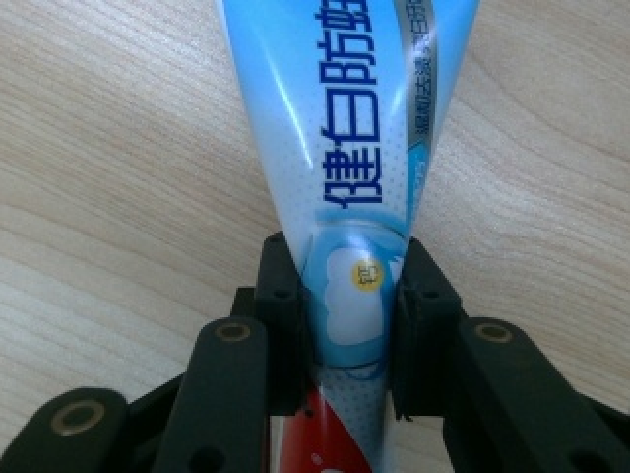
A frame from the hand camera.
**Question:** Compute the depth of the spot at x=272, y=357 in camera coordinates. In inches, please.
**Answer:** Roughly 3.1 inches.

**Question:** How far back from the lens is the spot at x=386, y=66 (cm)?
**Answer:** Roughly 7.4 centimeters.

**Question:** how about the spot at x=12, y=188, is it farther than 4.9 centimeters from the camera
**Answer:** Yes.

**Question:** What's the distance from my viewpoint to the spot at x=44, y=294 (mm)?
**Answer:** Roughly 127 millimeters.

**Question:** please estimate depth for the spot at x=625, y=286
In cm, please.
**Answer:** Roughly 12.7 centimeters.

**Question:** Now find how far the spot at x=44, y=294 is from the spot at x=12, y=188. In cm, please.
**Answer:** Roughly 3.3 centimeters.

